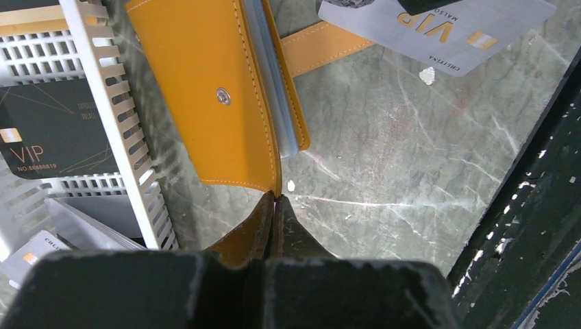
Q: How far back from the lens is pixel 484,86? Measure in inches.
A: It's roughly 6.6 in from the lens.
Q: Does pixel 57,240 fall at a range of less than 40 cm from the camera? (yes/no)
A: Yes
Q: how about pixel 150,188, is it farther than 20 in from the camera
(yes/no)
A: No
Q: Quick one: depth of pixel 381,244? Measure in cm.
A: 21.7 cm from the camera.
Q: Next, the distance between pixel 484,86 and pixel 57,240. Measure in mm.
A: Best guess: 267 mm.
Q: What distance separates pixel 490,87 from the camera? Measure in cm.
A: The depth is 16.8 cm.
